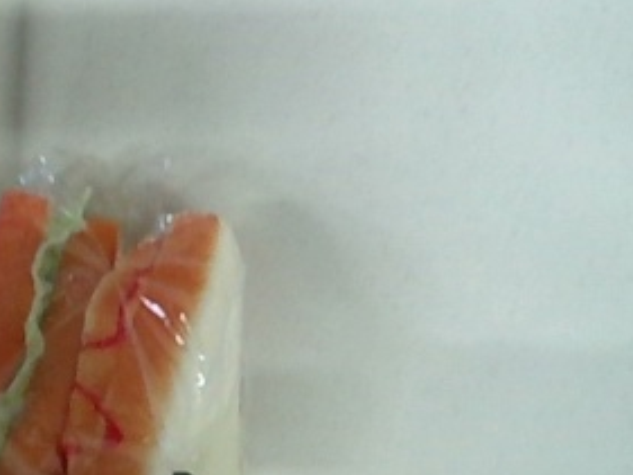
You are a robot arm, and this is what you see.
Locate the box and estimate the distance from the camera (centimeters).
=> I don't see the box anywhere in the frame.
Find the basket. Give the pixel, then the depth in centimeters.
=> No basket in view, so I can't say.
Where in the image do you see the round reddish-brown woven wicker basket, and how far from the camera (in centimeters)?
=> I'd need a view that shows the round reddish-brown woven wicker basket, and this one doesn't.
Give a pixel on a sandwich, and its distance along the optical axis in centimeters.
=> (95, 397), 13.8 cm
